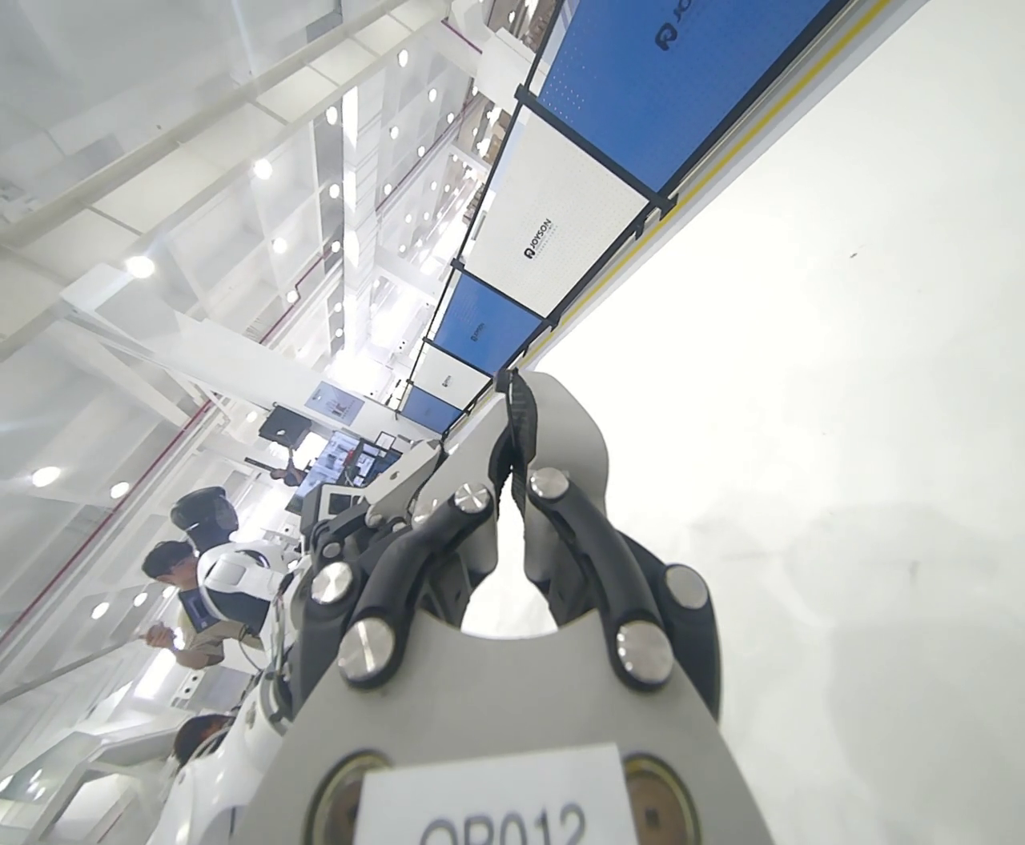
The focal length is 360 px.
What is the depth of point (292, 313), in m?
4.791
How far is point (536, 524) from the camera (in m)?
0.088
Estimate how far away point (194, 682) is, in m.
4.157
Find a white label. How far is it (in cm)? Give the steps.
Position in the image: (567, 796)
Edge pixels: (361, 794), (626, 794)
Apparent span = 626 - 361 = 265 px
Physical span ≈ 3.3 cm
Depth = focal length × physical span / apparent span = 360 × 3.3 / 265 = 4.5 cm
